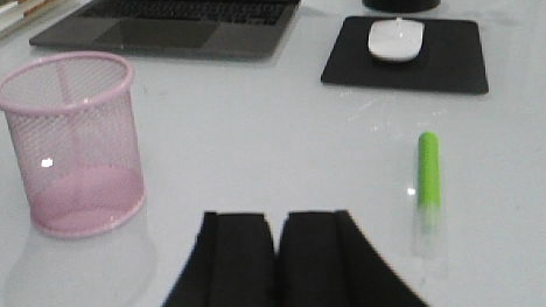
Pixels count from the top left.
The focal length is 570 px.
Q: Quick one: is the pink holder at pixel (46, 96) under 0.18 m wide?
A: yes
